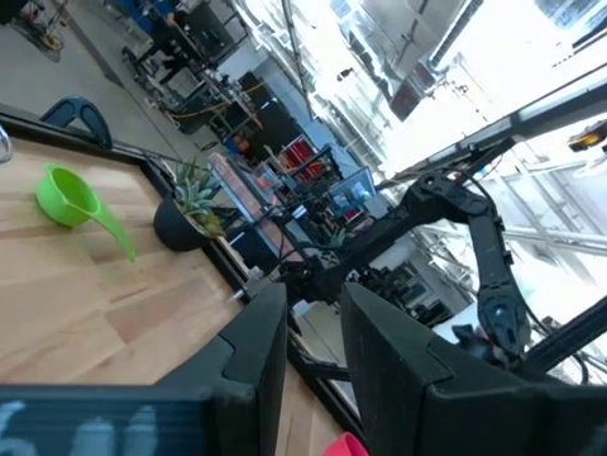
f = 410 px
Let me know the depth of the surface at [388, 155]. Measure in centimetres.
It's 486.5 centimetres away.
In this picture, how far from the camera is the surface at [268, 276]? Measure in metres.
Estimated at 0.816 metres.
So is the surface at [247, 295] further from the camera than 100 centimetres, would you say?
No.
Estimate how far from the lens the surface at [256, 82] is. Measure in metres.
The surface at [256, 82] sits about 4.883 metres away.
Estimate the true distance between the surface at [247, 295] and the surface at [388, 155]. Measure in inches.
Somewhere around 171.6 inches.
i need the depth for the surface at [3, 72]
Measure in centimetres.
It's about 241.3 centimetres away.
